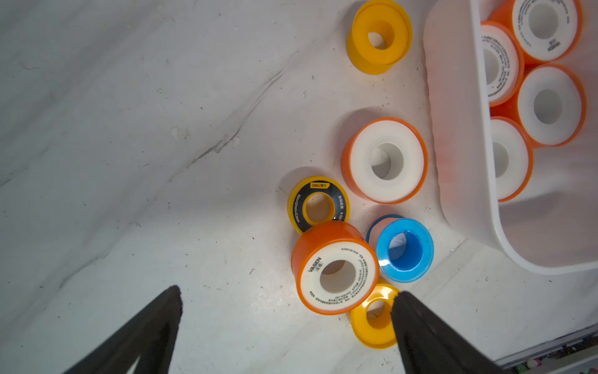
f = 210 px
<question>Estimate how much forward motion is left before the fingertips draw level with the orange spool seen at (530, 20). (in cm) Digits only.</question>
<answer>18.2</answer>
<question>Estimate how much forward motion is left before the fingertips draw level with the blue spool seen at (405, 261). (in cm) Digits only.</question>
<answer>8.4</answer>
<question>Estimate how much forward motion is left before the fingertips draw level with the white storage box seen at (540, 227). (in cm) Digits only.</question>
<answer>11.0</answer>
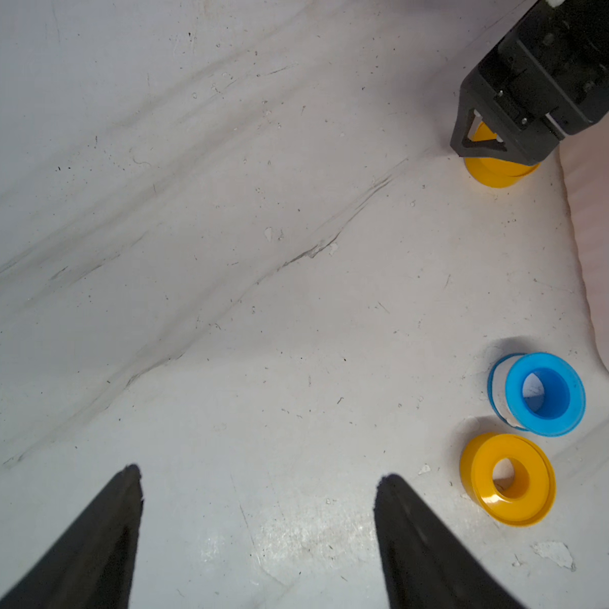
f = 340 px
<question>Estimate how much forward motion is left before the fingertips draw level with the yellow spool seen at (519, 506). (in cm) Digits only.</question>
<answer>8.5</answer>
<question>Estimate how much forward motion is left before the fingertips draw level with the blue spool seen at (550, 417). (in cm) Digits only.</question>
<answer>11.6</answer>
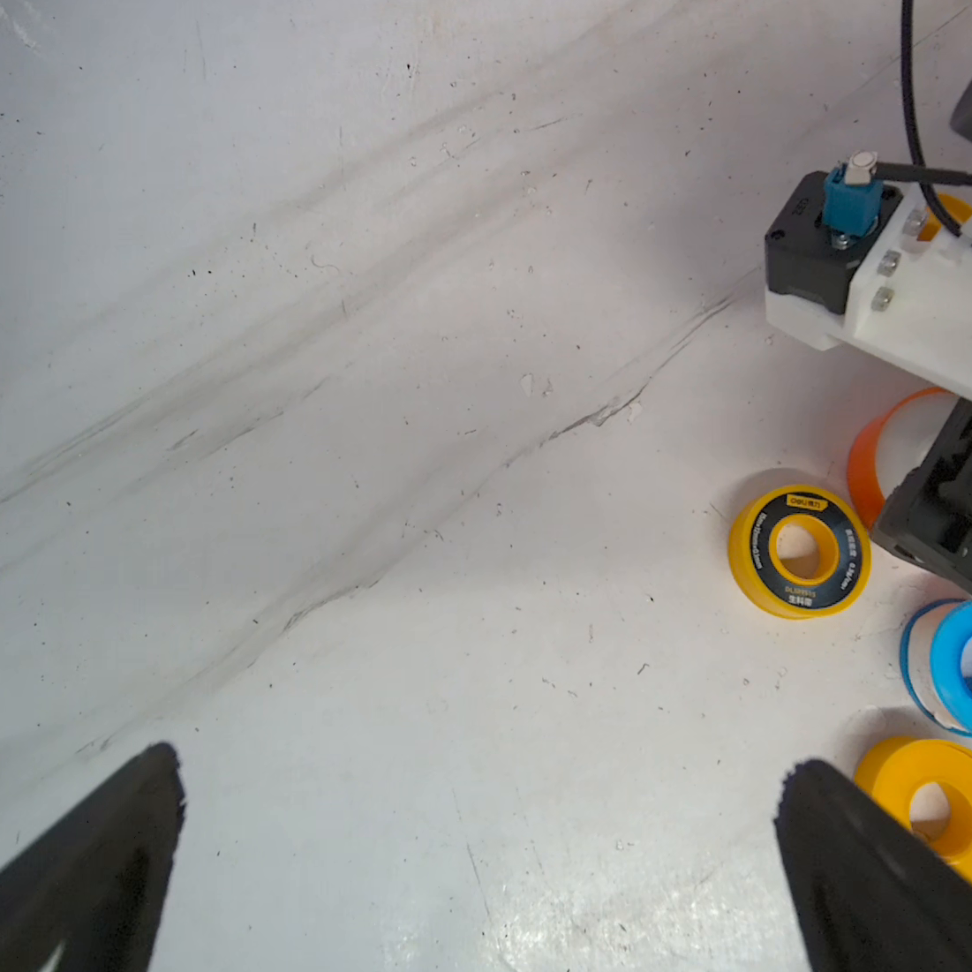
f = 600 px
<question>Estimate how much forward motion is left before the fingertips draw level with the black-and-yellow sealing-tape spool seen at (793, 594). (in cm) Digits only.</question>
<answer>13.9</answer>
